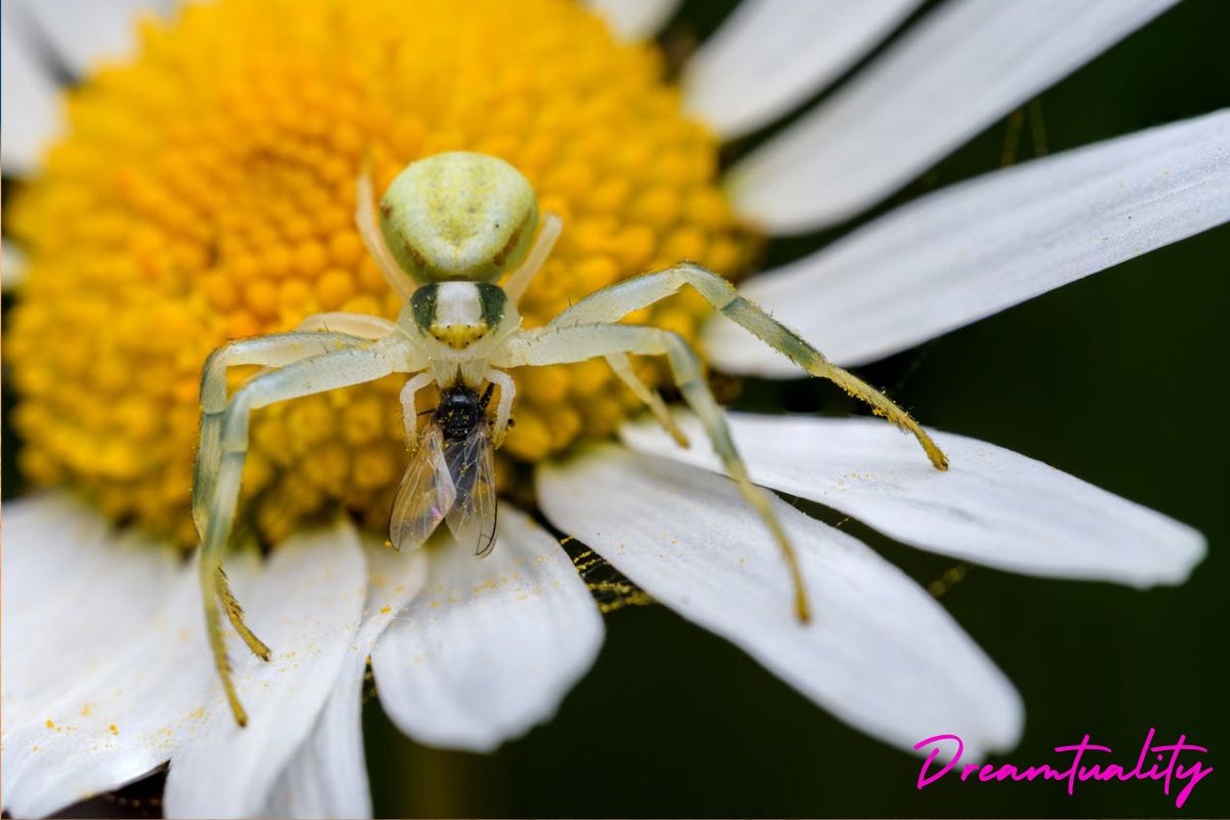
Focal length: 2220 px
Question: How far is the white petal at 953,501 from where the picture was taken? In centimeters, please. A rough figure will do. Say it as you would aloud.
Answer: Four centimetres.

